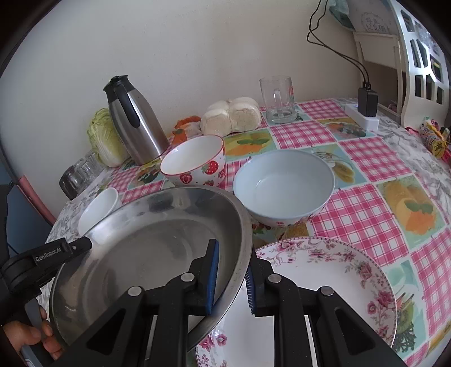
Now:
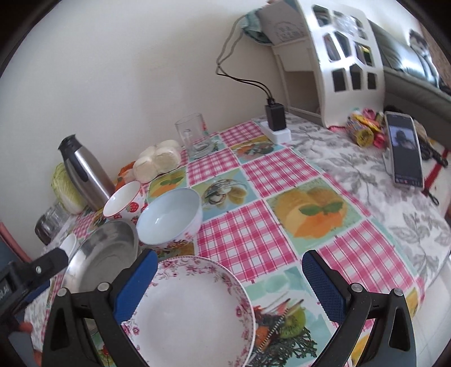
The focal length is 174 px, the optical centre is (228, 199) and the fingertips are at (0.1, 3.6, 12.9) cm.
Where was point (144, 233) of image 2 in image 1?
[244, 198]
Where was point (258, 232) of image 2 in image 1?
[376, 218]
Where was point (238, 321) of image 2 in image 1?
[370, 318]
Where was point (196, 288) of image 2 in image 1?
[318, 280]
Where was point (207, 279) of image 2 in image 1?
[335, 269]
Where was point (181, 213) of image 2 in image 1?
[300, 180]
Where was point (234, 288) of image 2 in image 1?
[373, 280]
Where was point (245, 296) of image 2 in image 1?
[390, 289]
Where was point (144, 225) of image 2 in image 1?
[243, 188]
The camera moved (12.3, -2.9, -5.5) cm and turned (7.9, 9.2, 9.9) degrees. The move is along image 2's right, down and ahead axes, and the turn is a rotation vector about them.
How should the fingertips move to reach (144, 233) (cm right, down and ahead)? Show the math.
In image 1: (244, 198)
Lens distortion: too large to triangulate
Depth by eye: about 24.9 cm
Right of the camera: about -13.4 cm
Down from the camera: about 5.4 cm
Offset = (right, down, depth) - fingertips = (-13.4, 5.4, 24.9) - (0.1, 3.6, 12.9) = (-13.5, 1.8, 12.0) cm
Would the fingertips close on that exact spot? no
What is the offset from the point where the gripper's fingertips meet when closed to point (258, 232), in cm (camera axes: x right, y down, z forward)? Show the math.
In image 1: (376, 218)
Lens distortion: too large to triangulate
Depth by eye: about 24.4 cm
Right of the camera: about 4.4 cm
Down from the camera: about 4.8 cm
Offset = (right, down, depth) - fingertips = (4.4, 4.8, 24.4) - (0.1, 3.6, 12.9) = (4.3, 1.2, 11.5) cm
Would the fingertips close on that exact spot? no
